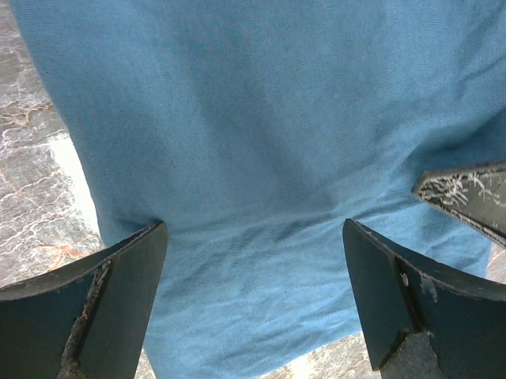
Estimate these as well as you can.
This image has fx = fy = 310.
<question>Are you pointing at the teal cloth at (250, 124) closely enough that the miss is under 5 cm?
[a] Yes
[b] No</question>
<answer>a</answer>
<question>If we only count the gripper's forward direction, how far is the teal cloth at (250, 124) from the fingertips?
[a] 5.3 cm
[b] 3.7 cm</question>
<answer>b</answer>
